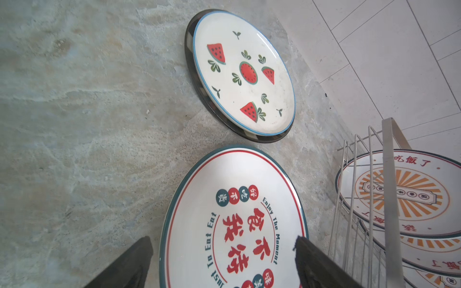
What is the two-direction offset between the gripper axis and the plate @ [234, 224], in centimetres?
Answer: right 1.5, then down 6.5
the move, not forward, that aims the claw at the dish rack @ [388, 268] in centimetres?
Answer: right 18.6, then down 9.8
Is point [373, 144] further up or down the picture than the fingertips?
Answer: up
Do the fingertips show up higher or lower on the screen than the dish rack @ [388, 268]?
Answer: higher
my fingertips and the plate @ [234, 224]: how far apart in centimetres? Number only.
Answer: 9.7
